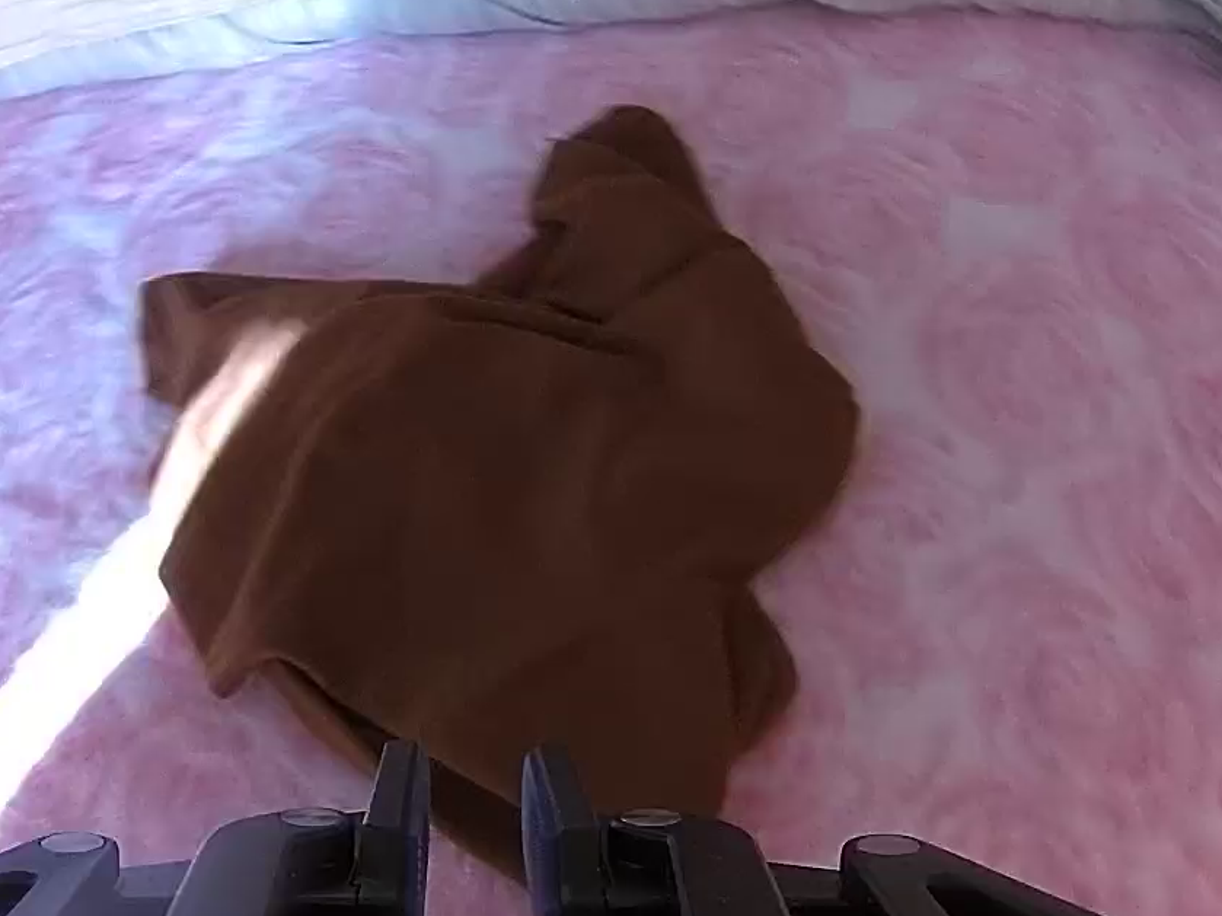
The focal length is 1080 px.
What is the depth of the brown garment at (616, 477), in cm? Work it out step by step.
Actual span ≈ 33.9 cm
Edge pixels: (191, 636), (848, 391)
Span in pixels = sqrt((848 - 191)^2 + (636 - 391)^2) = 701 px
Depth = focal length * actual span / span in pixels = 1080 * 33.9 / 701 = 52.2 cm
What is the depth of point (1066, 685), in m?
0.43
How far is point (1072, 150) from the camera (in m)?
0.59
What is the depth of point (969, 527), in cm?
48.7
